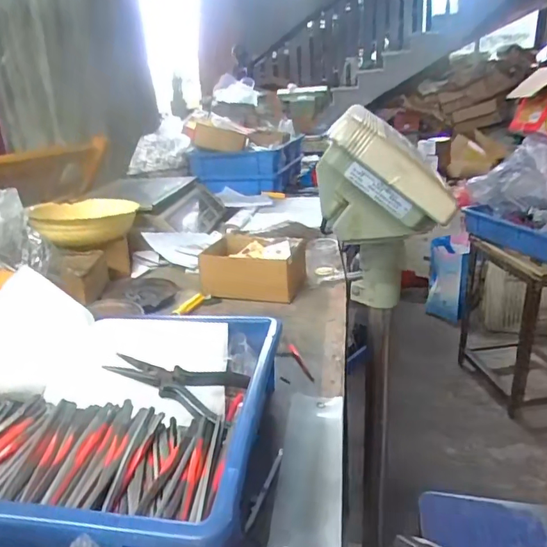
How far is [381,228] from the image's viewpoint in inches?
21.52

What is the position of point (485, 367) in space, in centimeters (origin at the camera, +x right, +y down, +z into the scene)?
(70.4, 31.2, 163.0)

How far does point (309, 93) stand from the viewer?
2.39 meters

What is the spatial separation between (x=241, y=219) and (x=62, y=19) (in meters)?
0.65

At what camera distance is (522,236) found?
130.8 centimetres

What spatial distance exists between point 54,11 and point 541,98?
148.2 cm

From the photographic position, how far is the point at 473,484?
1223 mm

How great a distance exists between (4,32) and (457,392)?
164.7cm

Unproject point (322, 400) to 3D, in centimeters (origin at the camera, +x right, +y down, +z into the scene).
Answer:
(5.1, 13.1, 50.3)

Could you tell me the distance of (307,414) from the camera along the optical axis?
18.92 inches

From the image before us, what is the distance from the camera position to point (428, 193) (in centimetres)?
49.7

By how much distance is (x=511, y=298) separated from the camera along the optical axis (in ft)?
5.71

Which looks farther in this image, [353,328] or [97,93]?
[353,328]

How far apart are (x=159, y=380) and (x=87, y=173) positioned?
789 millimetres

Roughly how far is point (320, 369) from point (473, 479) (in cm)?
90.7

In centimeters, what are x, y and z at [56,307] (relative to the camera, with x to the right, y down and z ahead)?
(-22.8, 3.5, 49.7)

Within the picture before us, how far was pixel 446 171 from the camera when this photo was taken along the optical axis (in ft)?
9.04

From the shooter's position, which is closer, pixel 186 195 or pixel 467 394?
pixel 186 195

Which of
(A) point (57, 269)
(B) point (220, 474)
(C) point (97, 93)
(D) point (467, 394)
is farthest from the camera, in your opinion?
(D) point (467, 394)

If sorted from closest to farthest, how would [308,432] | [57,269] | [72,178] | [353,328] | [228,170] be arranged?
[308,432] < [57,269] < [72,178] < [228,170] < [353,328]

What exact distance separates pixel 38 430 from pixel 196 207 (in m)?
0.84

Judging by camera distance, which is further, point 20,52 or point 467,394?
point 467,394

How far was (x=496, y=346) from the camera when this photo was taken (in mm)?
1678
